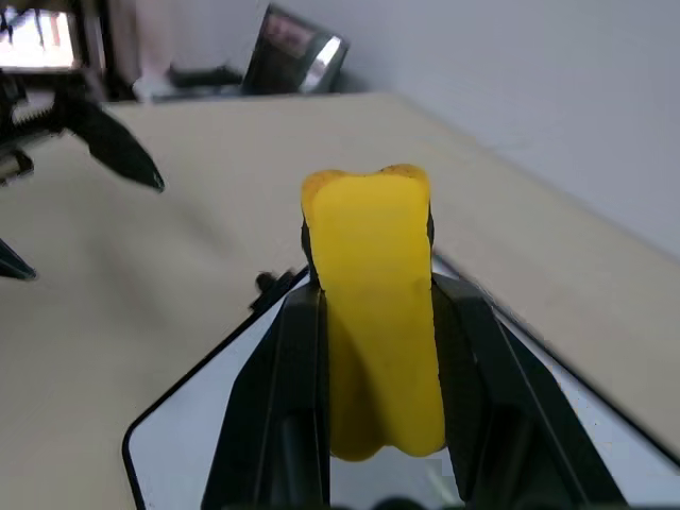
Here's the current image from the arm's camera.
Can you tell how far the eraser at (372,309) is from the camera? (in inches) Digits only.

3.4

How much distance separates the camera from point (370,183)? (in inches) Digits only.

3.6

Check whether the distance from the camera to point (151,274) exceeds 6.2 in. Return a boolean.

true

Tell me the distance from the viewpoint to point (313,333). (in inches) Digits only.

2.9

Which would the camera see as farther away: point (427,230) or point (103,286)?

point (103,286)

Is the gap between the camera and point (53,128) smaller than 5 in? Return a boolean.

false

